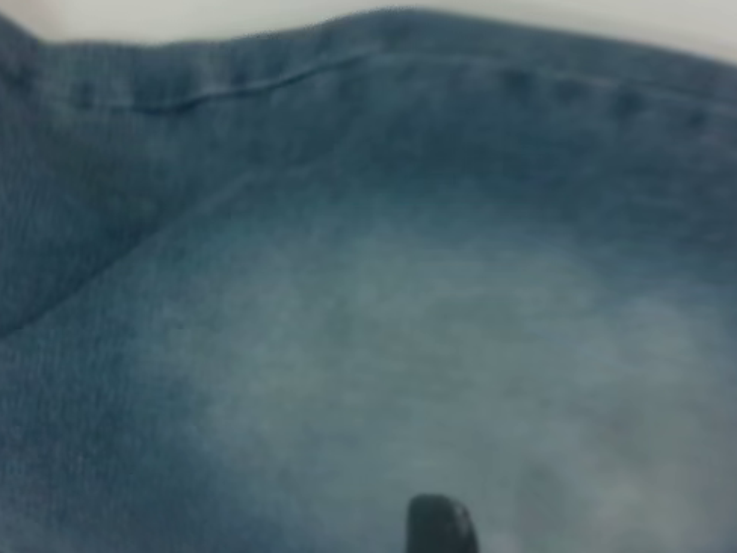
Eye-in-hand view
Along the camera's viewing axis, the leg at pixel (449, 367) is 24.7 centimeters out.
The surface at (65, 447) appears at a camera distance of 25.7 centimeters.
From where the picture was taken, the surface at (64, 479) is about 25.7 centimeters away.
